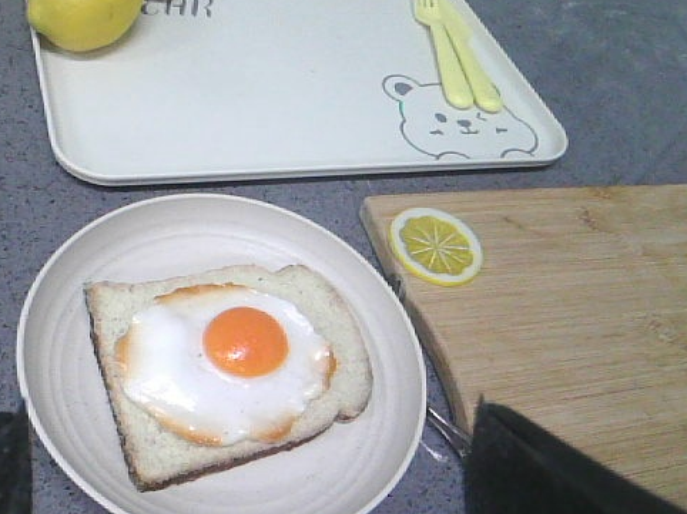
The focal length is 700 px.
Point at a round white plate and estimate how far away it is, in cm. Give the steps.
Position in the image: (291, 499)
Opposite edges: (19, 373), (424, 373)
Apparent size = 424 − 19 = 405 px
Actual size ≈ 19.6 cm
Depth = focal length × actual size / apparent size = 700 × 19.6 / 405 = 33.9 cm
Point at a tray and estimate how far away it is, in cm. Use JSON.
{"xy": [255, 79], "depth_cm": 51.1}
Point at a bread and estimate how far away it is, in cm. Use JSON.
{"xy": [161, 460], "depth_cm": 30.4}
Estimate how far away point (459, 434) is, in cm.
35.7
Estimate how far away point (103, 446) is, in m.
0.316
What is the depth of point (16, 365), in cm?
33.5
